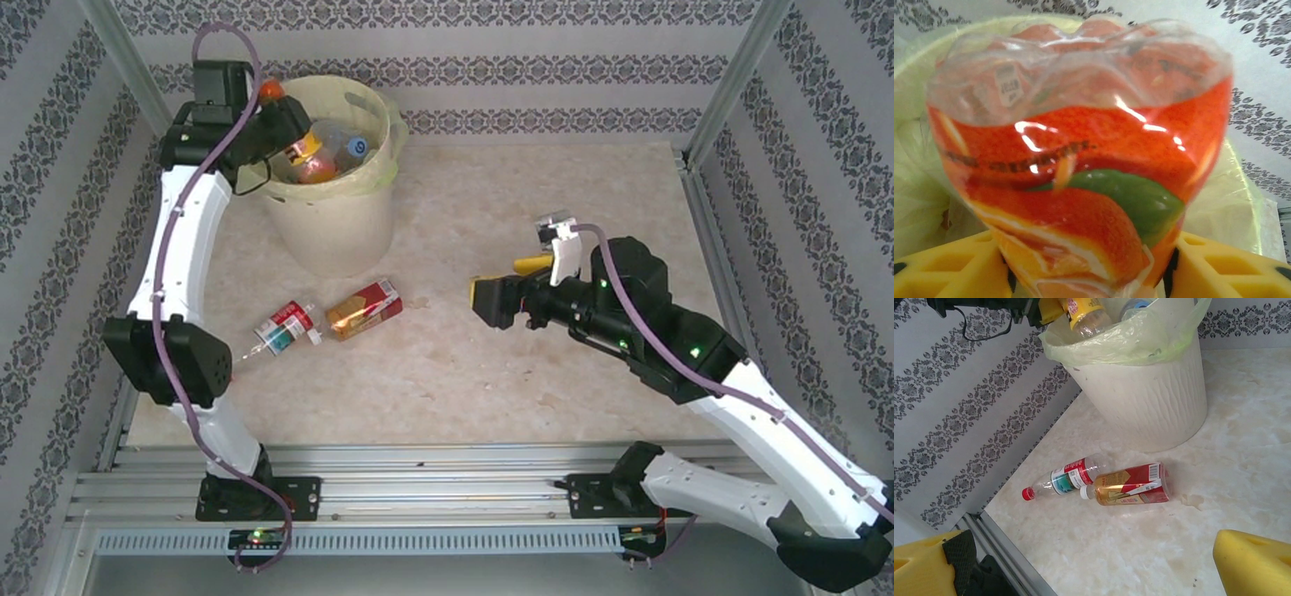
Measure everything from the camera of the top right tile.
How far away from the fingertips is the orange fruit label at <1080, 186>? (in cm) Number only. 4.7
